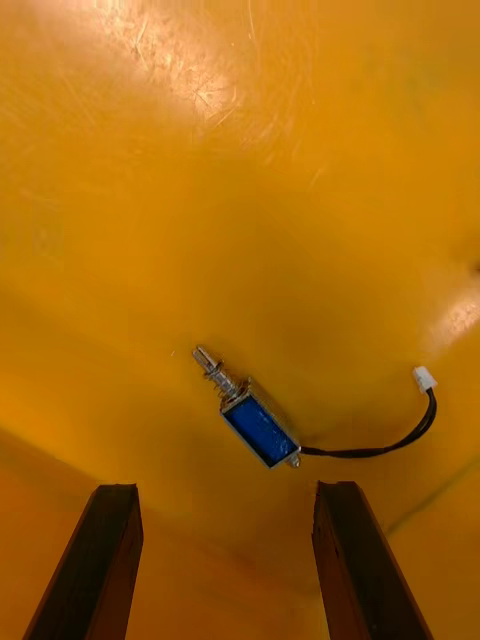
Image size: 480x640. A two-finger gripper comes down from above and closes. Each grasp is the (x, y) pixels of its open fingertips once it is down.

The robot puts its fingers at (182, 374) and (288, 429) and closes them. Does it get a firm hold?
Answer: No

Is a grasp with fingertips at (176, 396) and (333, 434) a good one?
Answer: Yes

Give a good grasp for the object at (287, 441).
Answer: [[210, 433], [287, 375]]

